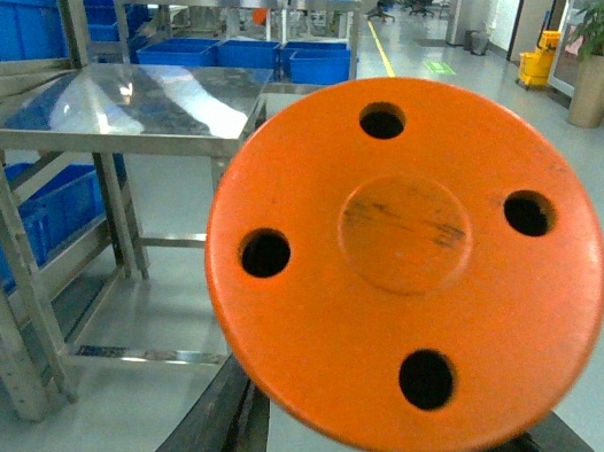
Prompt: Of the two, the surface at (93, 64) and the orange cap at (408, 264), which is closest to the camera?
Response: the orange cap at (408, 264)

